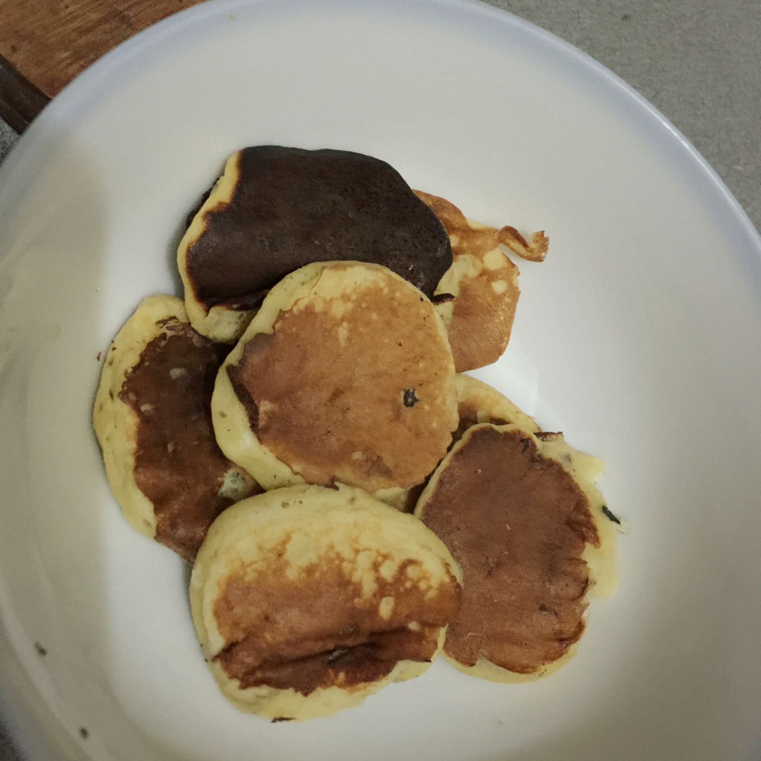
the stack of pancake @ [349, 443] distance from lens ... 26.6cm.
approx. length of the round pancake @ [300, 230] ... 7.6cm.
width across the stack of pancake @ [349, 443] ... 15.2cm.
